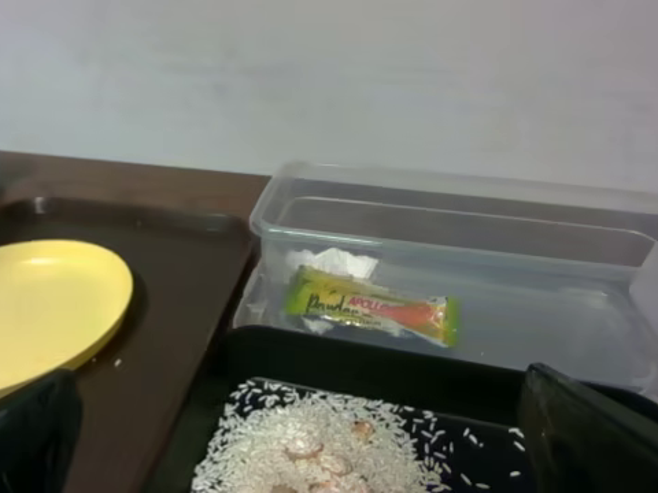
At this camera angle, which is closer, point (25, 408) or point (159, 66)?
point (25, 408)

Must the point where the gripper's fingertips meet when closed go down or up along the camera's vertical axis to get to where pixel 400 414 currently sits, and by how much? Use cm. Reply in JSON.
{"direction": "down", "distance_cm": 7.3}

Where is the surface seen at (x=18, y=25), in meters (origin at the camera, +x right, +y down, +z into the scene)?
(-0.413, -0.296, 0.552)

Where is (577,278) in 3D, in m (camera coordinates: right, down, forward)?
(0.217, 0.028, 0.408)

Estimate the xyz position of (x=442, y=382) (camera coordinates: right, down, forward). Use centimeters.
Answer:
(7.0, 8.6, 28.7)

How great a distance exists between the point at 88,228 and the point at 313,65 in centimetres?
32.5

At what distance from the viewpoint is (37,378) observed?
0.283 m

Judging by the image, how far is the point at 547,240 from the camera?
0.402 m

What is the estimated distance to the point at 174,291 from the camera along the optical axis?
0.379 m

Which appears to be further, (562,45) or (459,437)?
(562,45)

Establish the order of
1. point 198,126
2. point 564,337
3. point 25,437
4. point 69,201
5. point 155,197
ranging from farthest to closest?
point 198,126 > point 155,197 > point 69,201 > point 564,337 > point 25,437

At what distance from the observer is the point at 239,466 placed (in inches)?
9.59

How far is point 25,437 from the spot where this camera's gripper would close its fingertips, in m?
0.050

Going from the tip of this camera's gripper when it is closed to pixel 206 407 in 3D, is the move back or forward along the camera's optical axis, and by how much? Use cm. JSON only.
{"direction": "forward", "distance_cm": 17.9}

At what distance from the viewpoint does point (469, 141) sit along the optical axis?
568 mm

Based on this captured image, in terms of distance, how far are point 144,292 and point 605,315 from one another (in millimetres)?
391

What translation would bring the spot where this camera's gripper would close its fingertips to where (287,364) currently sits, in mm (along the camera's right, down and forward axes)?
(-20, 46, 207)

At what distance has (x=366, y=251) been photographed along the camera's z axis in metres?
0.348

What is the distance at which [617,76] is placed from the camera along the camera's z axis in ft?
1.688

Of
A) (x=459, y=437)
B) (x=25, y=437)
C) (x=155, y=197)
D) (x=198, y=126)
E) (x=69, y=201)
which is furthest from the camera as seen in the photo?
(x=198, y=126)

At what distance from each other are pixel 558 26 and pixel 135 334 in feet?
1.725

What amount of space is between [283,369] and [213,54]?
424 mm

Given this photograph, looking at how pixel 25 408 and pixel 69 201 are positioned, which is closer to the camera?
pixel 25 408

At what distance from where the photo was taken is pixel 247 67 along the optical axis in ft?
1.809

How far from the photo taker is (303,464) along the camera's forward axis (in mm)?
247

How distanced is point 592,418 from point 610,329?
0.359 meters

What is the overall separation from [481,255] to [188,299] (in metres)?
0.241
